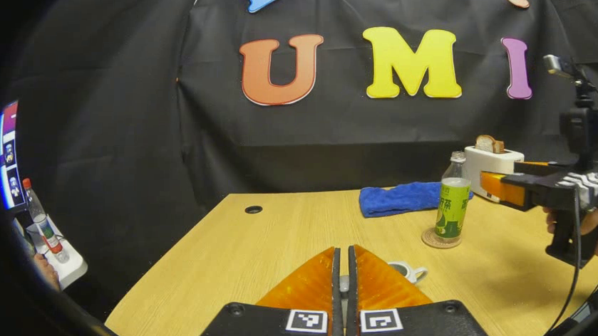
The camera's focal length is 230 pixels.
Query: Which has the larger depth value, the small white ceramic teapot at pixel (x=408, y=271) or the point at (x=481, y=166)?
Result: The point at (x=481, y=166).
Query: I'd like the distance from the camera to the point at (x=293, y=33).
Result: It's roughly 709 mm from the lens.
Query: What is the distance between the small white ceramic teapot at pixel (x=408, y=271) and the point at (x=234, y=255), measured point to point?
Result: roughly 333 mm
Query: Which sits further from the lens, the point at (x=308, y=232) or the point at (x=234, y=255)?
Result: The point at (x=308, y=232), it's more distant.
Query: Judging from the image, how far is the point at (x=402, y=15) from the point at (x=225, y=107)?
Result: The distance is about 756 mm.
